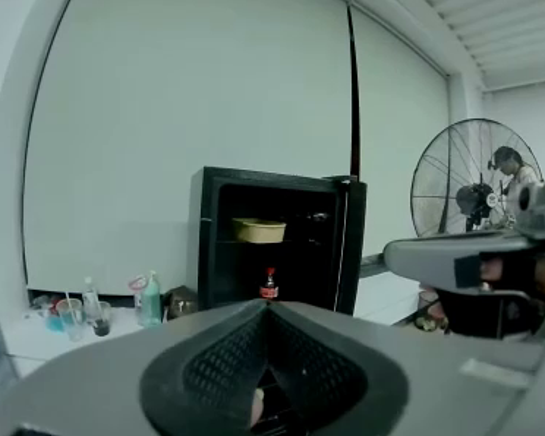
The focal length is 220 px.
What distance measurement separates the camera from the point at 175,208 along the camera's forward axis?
92.7cm

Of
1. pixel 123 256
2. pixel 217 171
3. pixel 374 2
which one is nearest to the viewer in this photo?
pixel 217 171

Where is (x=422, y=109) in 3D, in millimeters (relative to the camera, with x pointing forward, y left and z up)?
(1779, -1480, 1022)

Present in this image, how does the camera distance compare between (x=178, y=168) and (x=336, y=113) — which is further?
(x=336, y=113)

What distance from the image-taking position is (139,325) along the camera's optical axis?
858 millimetres

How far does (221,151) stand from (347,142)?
2.683 ft

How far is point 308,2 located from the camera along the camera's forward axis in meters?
1.10

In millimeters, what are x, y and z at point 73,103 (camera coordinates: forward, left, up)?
(664, 853, 476)

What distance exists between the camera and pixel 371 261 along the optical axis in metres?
1.77

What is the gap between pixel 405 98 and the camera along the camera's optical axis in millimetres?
1615

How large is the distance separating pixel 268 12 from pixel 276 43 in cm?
22.7

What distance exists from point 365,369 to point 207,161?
1.01 metres

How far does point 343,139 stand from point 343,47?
0.70m

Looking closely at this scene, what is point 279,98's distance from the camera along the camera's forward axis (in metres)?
1.09

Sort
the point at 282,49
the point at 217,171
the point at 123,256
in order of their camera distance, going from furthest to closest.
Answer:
the point at 282,49, the point at 123,256, the point at 217,171

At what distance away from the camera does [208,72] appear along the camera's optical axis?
2.975ft

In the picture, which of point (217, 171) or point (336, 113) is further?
point (336, 113)

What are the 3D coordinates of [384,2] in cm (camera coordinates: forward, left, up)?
(121.9, -96.1, 173.4)

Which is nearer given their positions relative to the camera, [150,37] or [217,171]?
[217,171]

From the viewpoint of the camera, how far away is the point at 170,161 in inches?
35.19

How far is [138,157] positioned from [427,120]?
96.10 inches

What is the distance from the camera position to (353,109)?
1322 mm

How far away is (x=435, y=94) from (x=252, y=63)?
2.20 m
